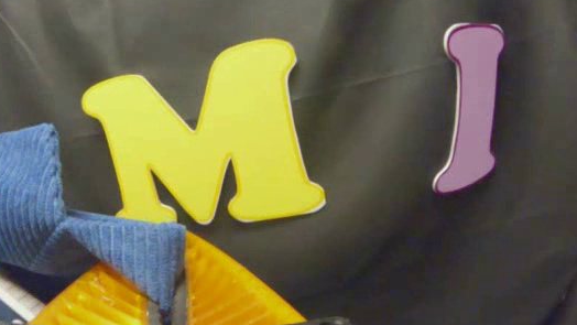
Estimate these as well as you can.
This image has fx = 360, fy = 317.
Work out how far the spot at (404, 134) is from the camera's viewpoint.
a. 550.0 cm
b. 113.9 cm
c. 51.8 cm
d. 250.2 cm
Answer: c. 51.8 cm
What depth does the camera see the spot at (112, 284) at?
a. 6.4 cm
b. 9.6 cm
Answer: b. 9.6 cm
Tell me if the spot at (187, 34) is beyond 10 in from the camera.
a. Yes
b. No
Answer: a. Yes
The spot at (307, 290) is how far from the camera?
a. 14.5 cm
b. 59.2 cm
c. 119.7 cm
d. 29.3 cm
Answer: b. 59.2 cm
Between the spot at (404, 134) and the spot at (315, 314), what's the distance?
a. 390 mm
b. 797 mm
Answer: a. 390 mm
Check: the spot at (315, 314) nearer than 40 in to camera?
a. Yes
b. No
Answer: a. Yes
